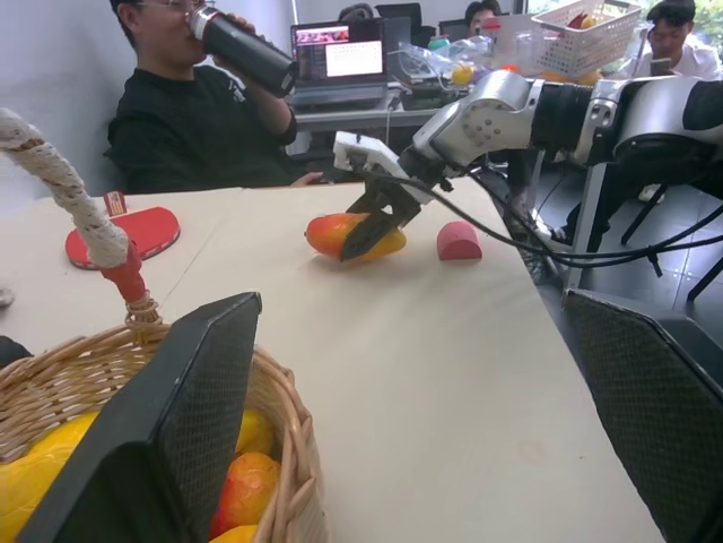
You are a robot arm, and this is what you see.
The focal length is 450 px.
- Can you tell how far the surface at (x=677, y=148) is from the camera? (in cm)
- Looks like 31.9 centimeters.
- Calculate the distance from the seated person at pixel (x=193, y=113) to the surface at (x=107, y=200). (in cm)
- Roughly 31.1 centimeters.
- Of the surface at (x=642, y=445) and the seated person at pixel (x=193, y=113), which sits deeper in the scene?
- It's the seated person at pixel (x=193, y=113).
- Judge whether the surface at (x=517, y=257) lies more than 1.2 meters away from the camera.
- No.
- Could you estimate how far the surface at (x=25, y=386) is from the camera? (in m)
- About 0.269 meters from the camera.
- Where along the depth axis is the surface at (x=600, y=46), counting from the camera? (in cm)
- Estimated at 115.8 centimeters.
